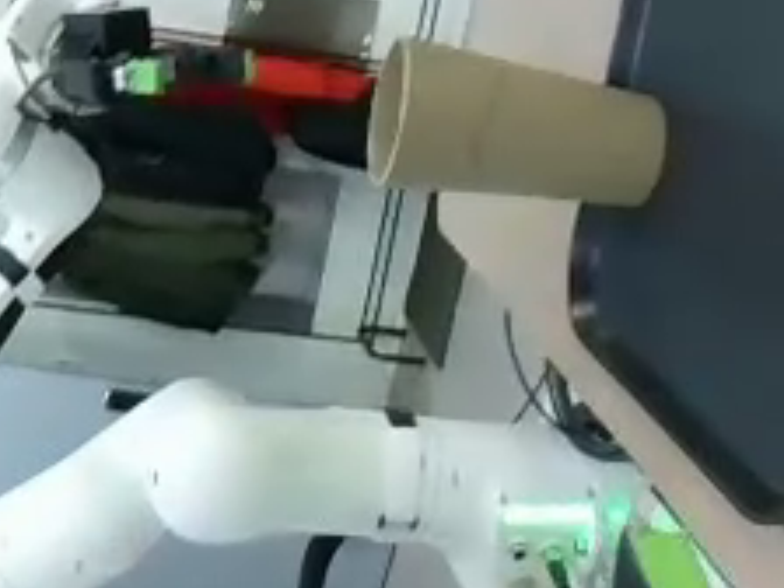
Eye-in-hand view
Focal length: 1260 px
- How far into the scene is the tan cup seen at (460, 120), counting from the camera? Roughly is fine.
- 664 mm from the camera.
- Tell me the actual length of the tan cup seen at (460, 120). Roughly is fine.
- That's around 170 mm.
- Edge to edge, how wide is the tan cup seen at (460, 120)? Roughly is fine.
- I'd estimate 72 mm.
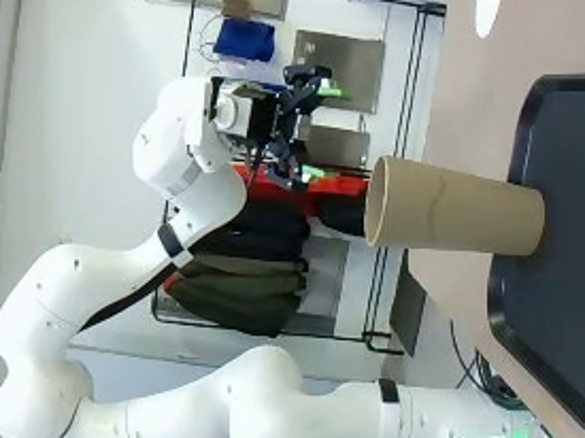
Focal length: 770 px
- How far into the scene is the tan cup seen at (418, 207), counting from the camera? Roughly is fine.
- 668 mm from the camera.
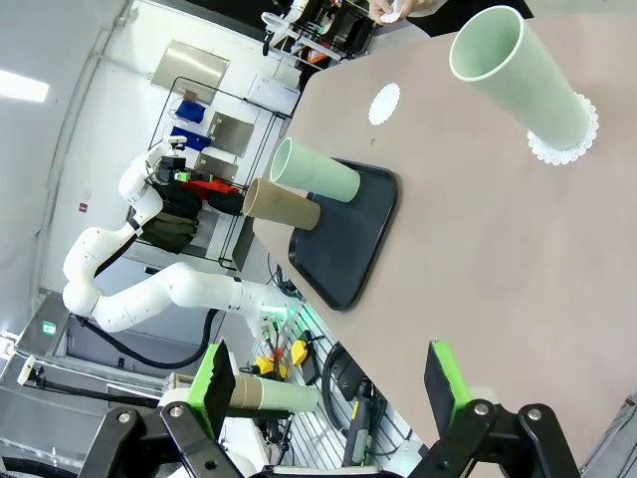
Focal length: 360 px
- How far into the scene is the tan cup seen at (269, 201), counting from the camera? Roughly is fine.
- 735 mm from the camera.
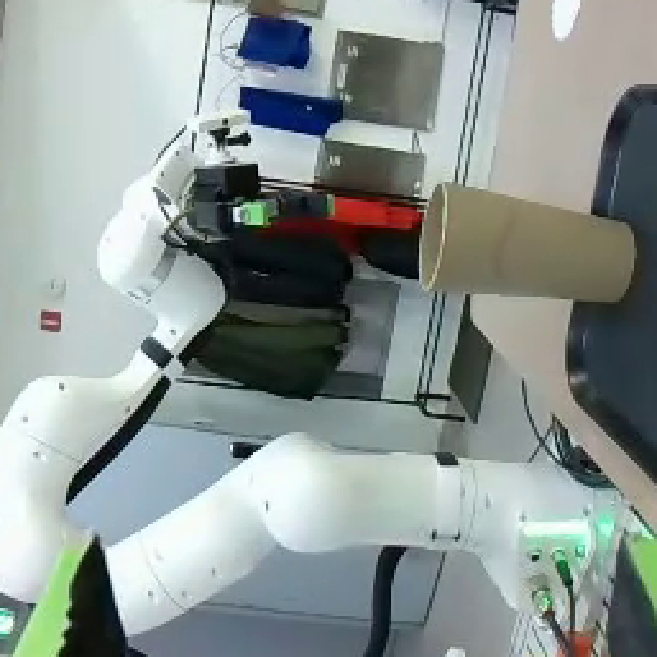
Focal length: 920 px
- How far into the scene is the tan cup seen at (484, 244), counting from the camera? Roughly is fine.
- 668 mm from the camera.
